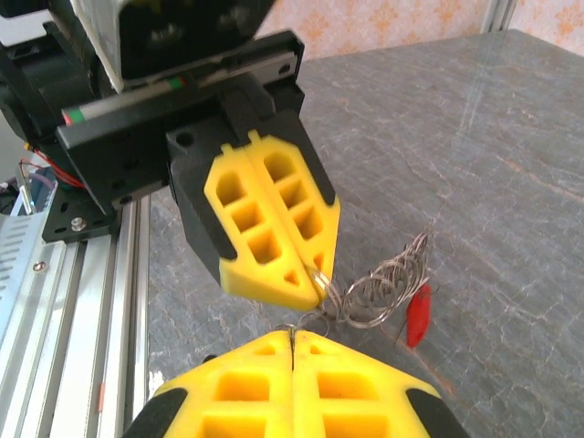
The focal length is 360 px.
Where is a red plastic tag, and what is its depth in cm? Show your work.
Pixel: (418, 307)
Edge pixels: (416, 345), (419, 290)
Size in pixels = √((419 - 416)² + (345 - 290)²) = 55 px
Actual size ≈ 4.2 cm
Distance = focal length × actual size / size in pixels = 360 × 4.2 / 55 = 27.5 cm
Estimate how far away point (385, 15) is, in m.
0.69
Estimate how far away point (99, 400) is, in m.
0.24
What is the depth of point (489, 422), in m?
0.21
